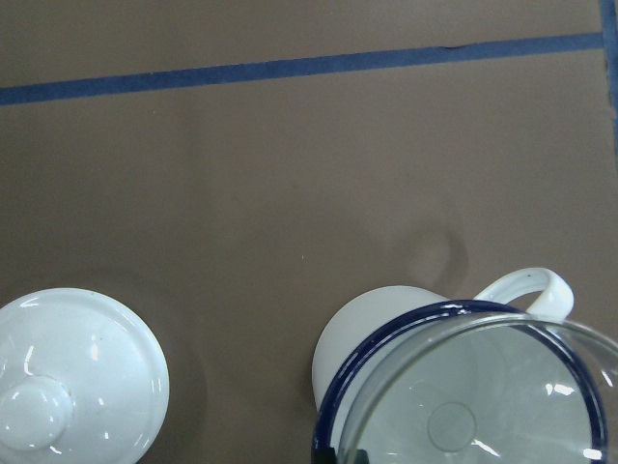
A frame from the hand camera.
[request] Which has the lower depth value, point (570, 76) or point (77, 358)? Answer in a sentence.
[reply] It's point (77, 358).
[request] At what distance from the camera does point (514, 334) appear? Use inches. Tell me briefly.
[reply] Approximately 7 inches.
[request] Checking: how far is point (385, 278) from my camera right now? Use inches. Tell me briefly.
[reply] Around 10 inches.
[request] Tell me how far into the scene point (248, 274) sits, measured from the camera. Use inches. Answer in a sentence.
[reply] I'd say 10 inches.
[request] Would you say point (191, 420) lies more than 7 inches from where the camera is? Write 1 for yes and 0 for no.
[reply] 1
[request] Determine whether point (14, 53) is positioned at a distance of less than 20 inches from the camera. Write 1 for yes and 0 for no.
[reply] 1
